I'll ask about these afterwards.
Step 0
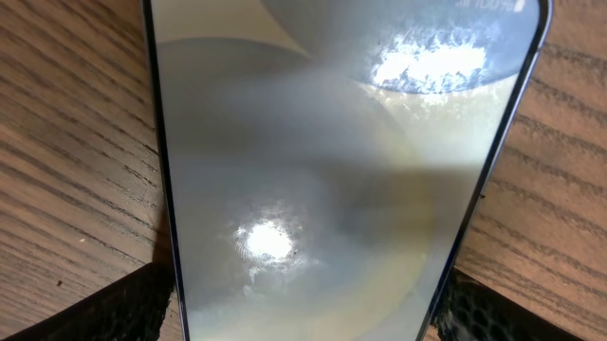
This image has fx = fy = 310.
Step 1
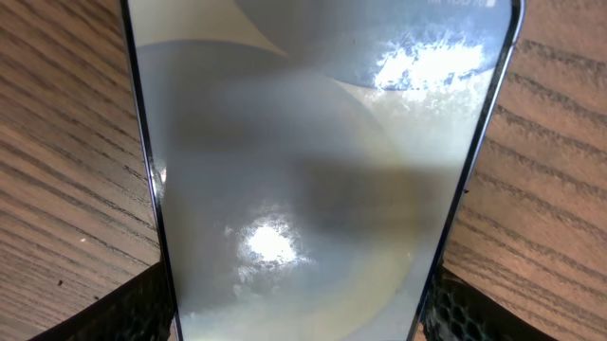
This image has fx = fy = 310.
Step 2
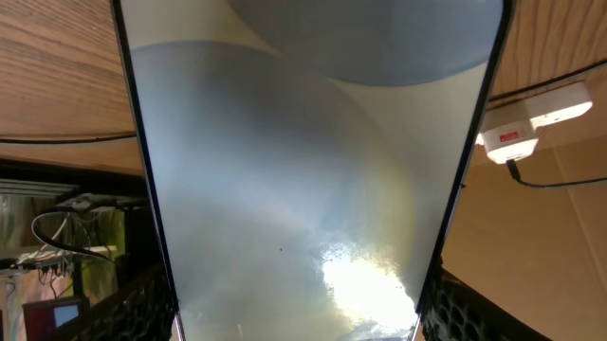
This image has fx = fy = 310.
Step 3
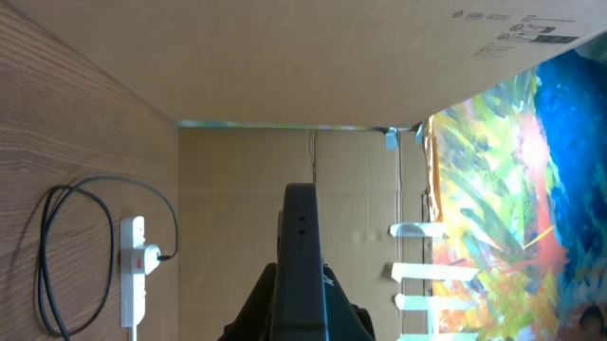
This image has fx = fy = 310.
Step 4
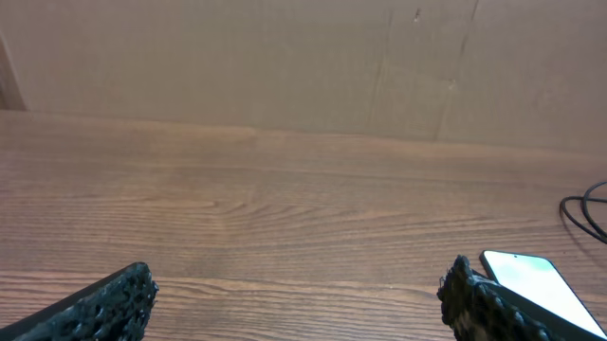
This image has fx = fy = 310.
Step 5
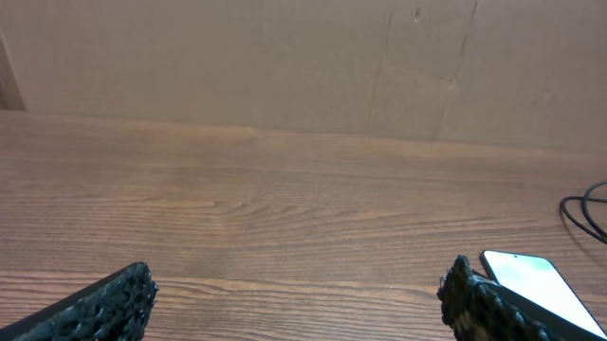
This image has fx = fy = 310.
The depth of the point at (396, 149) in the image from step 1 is three inches.
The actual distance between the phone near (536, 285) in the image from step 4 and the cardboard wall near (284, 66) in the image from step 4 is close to nineteen inches.
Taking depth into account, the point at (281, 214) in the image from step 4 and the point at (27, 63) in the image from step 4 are twenty-two inches apart.
